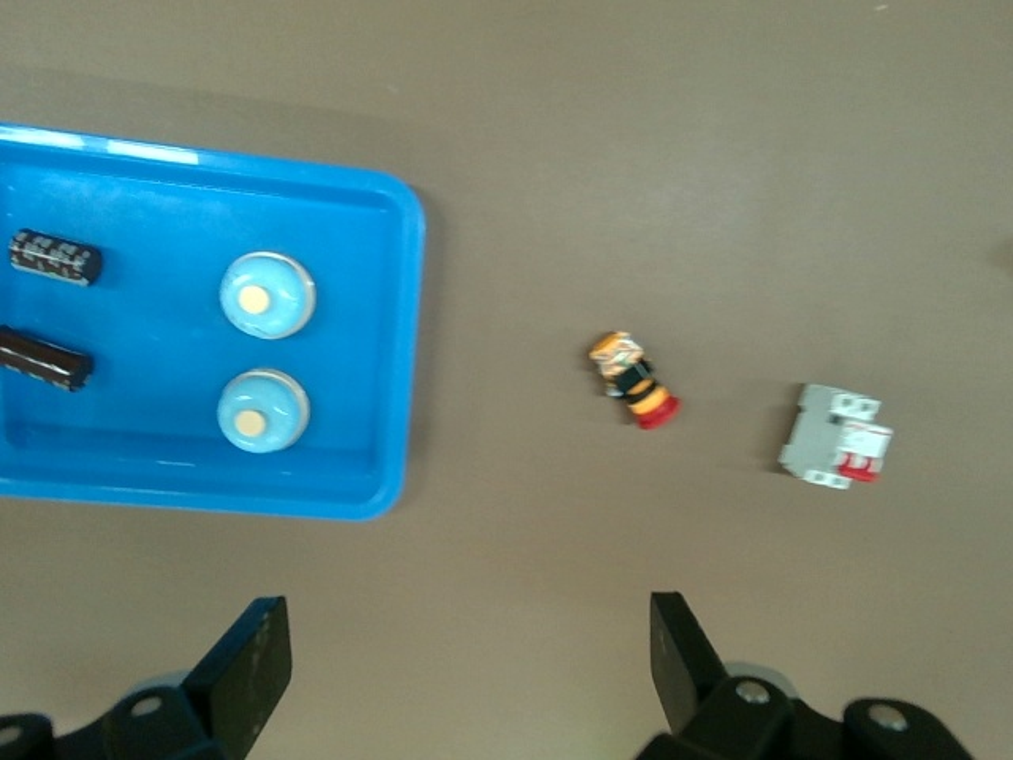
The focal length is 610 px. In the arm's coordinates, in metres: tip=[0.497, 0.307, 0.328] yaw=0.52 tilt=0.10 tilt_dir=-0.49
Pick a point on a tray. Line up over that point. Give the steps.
Tray: pixel (170, 212)
Where the gripper would land: (468, 372)
Gap right in the picture: about -0.216 m
Gap up in the picture: about 0.126 m
Picture right, in the arm's axes = (cos(yaw), sin(yaw)) = (cos(0.52), sin(0.52)) = (0.868, 0.497)
Picture up, in the arm's axes = (-sin(yaw), cos(yaw)) = (-0.497, 0.868)
Move = gap right * picture right + gap up * picture up = -0.216 * (0.868, 0.497) + 0.126 * (-0.497, 0.868) = (-0.250, 0.002) m
Target = tip + move = (0.497, 0.307) + (-0.250, 0.002) = (0.247, 0.309) m
Distance to move = sqrt((-0.250)^2 + 0.002^2) = 0.250 m
Already lined up (within 0.02 m)? 0.250 >= 0.02, so no
